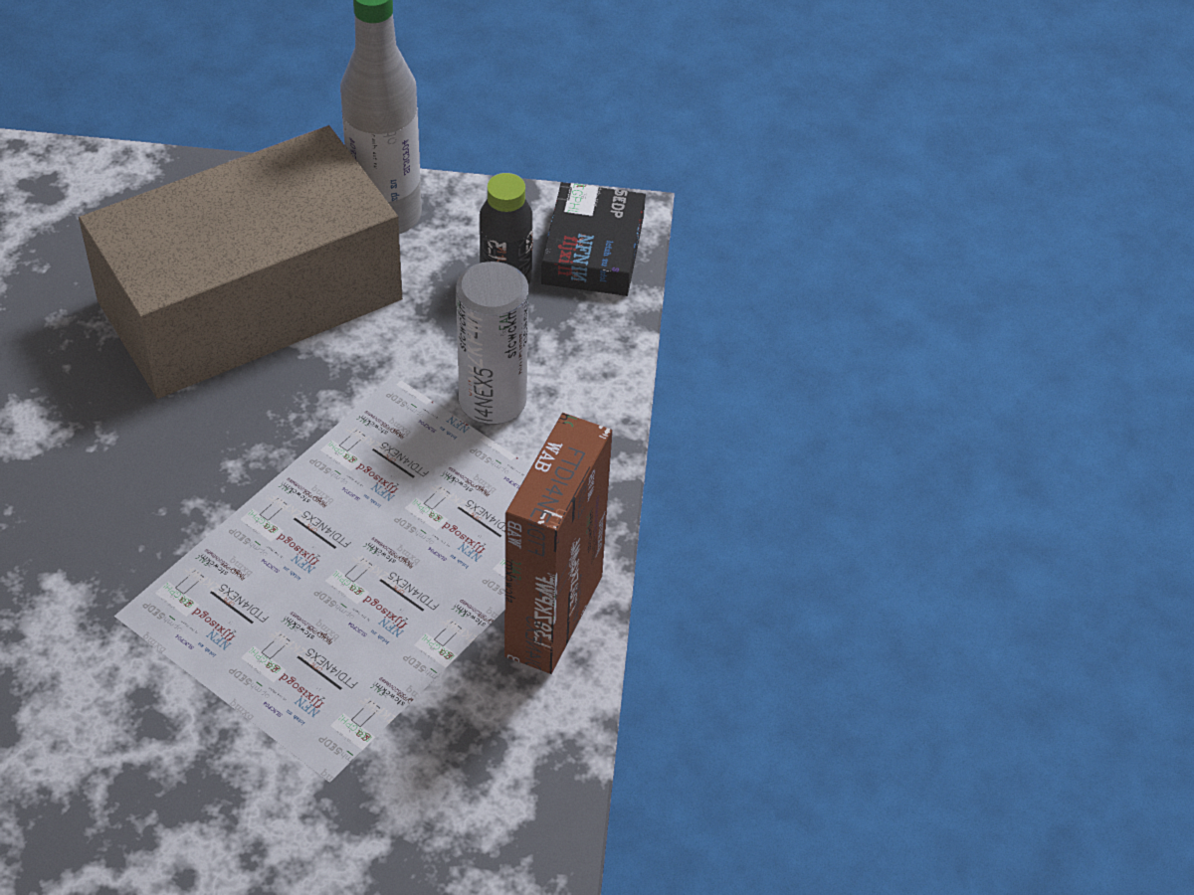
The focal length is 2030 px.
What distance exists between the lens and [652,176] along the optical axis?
299.3 cm

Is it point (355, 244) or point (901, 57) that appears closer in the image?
point (355, 244)

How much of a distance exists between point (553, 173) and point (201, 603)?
64.18 inches

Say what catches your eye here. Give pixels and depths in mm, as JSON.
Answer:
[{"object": "bottle", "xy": [382, 111], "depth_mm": 1586}]

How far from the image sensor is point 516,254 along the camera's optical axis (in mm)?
1623

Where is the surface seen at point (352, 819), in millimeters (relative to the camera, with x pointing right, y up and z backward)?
(-163, -249, -1355)

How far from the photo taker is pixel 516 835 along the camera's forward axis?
135.2 centimetres

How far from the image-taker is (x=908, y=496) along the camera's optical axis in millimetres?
2638

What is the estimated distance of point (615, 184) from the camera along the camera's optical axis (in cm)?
297.9

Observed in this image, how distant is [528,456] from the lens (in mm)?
1553

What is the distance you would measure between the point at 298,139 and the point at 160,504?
0.322m

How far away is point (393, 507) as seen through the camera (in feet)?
4.981

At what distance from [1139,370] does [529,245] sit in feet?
4.629

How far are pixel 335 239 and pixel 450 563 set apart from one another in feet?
0.888

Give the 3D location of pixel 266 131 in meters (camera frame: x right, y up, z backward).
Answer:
(-0.493, 0.471, -3.021)

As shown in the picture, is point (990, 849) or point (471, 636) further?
point (990, 849)

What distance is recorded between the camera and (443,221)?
1708 mm

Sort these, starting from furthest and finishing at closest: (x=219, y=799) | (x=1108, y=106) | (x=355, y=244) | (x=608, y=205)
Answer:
(x=1108, y=106), (x=608, y=205), (x=355, y=244), (x=219, y=799)
